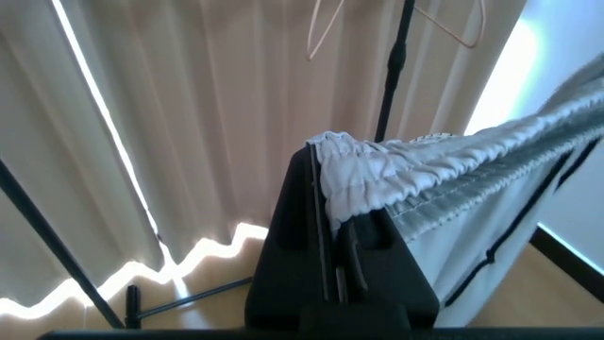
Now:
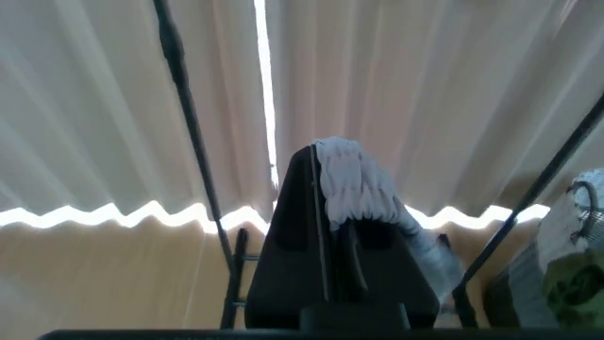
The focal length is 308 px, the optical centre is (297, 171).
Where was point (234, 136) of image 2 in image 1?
[91, 191]
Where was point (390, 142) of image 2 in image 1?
[256, 156]
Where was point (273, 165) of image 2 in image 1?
[146, 210]
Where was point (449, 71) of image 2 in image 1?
[286, 84]
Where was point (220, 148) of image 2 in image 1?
[77, 209]
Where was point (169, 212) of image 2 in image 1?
[27, 305]
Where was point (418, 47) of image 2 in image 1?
[252, 68]
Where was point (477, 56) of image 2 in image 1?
[303, 68]
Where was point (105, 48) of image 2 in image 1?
out of view
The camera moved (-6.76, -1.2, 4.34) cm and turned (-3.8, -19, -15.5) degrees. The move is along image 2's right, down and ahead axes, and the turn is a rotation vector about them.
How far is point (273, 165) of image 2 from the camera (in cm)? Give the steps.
Match in image 1: (146, 210)
Lens distortion: small
With the camera's turn undone = (146, 210) rotated by (3.8, 19, 15.5) degrees = (256, 162)
Shift in x = 256 - 273 = -17 px
Pixels from centre = 256 - 297 = -41 px
Depth = (focal length * move right - pixels from centre * move ahead) / shift = (308 * (-6.76) - (-41) * 4.34) / (-17) = (-2082.08 - (-177.94)) / (-17) = -1904.14 / (-17) = 112.0 cm
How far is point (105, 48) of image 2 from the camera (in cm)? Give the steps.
Match in image 1: out of view, so can't triangulate
Depth ≈ 81.0 cm
